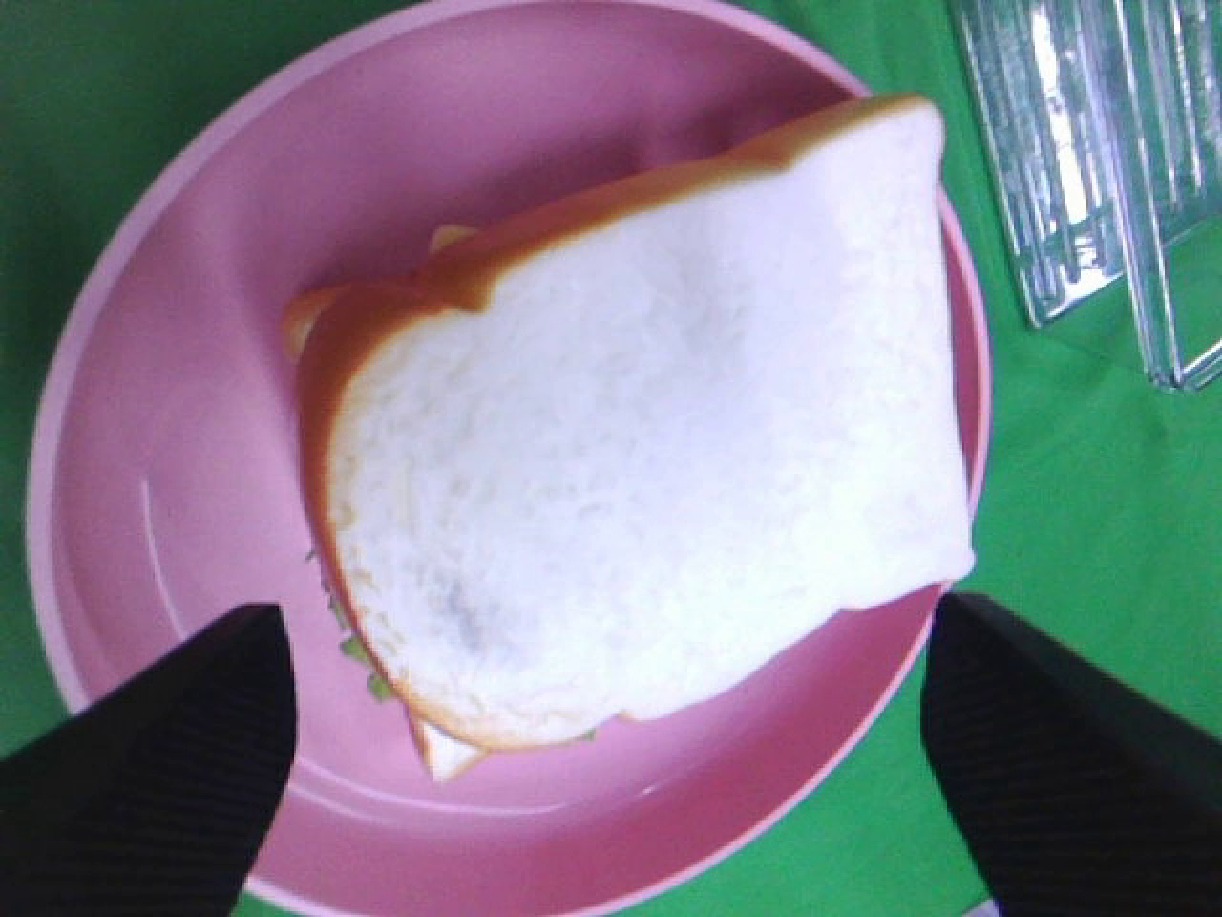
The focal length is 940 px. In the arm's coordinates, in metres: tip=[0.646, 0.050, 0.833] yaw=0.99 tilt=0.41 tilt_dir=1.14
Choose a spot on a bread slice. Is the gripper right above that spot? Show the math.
Bread slice: at (642, 434)
Where the gripper would land: (498, 528)
Error right in the picture ≈ 0.027 m
Error up in the picture ≈ 0.014 m
Picture right, in the arm's axes = (cos(yaw), sin(yaw)) = (cos(0.99), sin(0.99)) = (0.549, 0.836)
Picture up, in the arm's axes = (-sin(yaw), cos(yaw)) = (-0.836, 0.549)
Move = error right · picture right + error up · picture up = 0.027 · (0.549, 0.836) + 0.014 · (-0.836, 0.549) = (0.003, 0.030) m
Goal = tip + move = (0.646, 0.050) + (0.003, 0.030) = (0.649, 0.080) m
Distance to move = √(0.003² + 0.030²) = 0.030 m
Lined up (within 0.02 m)? 0.030 ≥ 0.02, so no
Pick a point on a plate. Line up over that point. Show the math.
Plate: at (455, 109)
Where the gripper would land: (498, 528)
Error right in the picture ≈ 0.007 m (measured parallel to the ground, though from here the point appears left of the landing spot)
Error up in the picture ≈ 0.068 m
Picture right, in the arm's axes = (cos(yaw), sin(yaw)) = (cos(0.99), sin(0.99)) = (0.549, 0.836)
Picture up, in the arm's axes = (-sin(yaw), cos(yaw)) = (-0.836, 0.549)
Move = error right · picture right + error up · picture up = 0.007 · (0.549, 0.836) + 0.068 · (-0.836, 0.549) = (-0.053, 0.043) m
Goal = tip + move = (0.646, 0.050) + (-0.053, 0.043) = (0.593, 0.093) m
Distance to move = √((-0.053)² + 0.043²) = 0.068 m
Lined up to begin with (within 0.02 m)? 0.068 ≥ 0.02, so no
